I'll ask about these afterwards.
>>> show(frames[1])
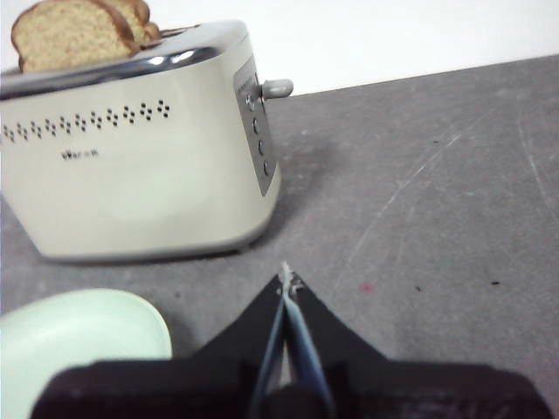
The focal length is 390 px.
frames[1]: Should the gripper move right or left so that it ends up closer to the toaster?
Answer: left
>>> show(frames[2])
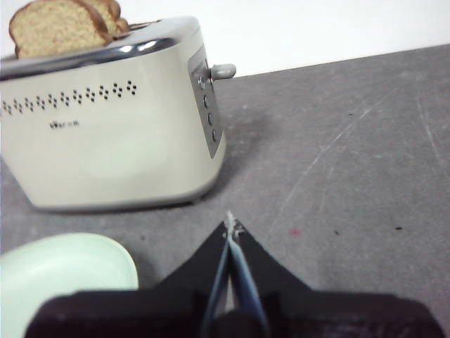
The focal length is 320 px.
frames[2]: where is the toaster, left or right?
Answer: left
